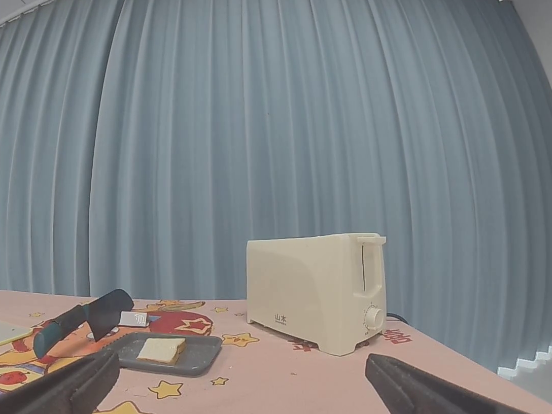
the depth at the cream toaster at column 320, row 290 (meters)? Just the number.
0.343

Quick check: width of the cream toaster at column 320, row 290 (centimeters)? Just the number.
15.0

